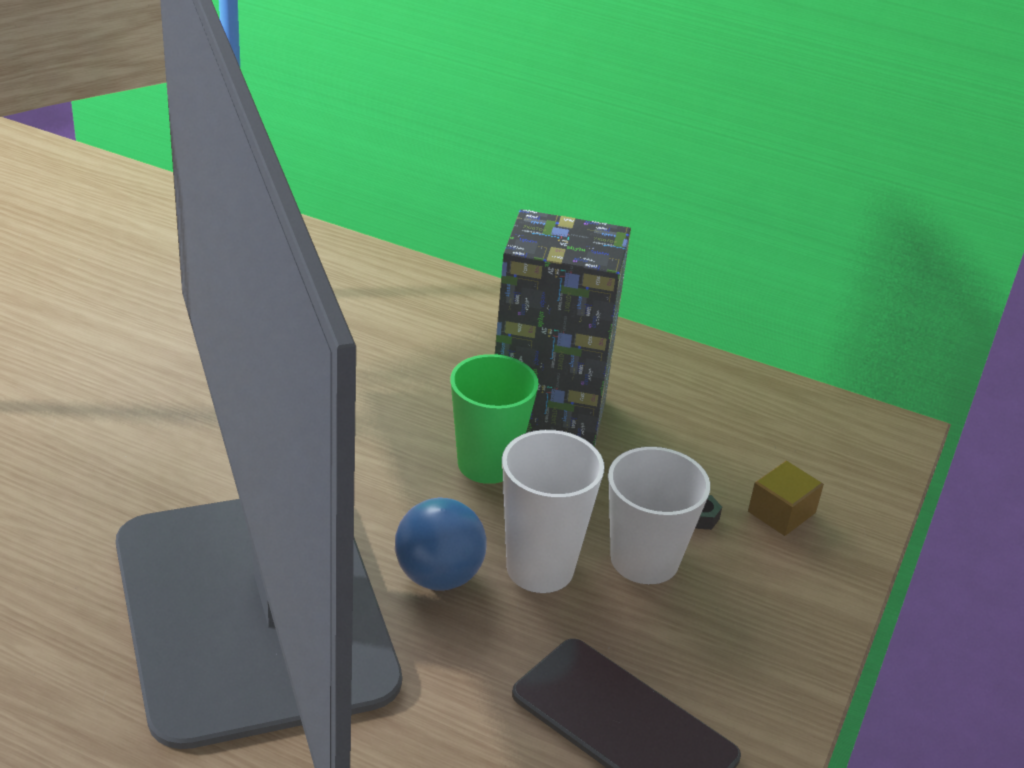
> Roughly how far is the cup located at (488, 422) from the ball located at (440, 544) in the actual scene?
approx. 127 mm
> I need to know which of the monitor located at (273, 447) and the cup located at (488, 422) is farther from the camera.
the cup
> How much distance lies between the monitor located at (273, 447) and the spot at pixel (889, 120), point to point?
approx. 799 mm
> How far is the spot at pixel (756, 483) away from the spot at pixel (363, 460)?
approx. 313 mm
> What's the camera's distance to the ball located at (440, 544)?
approx. 1023 mm
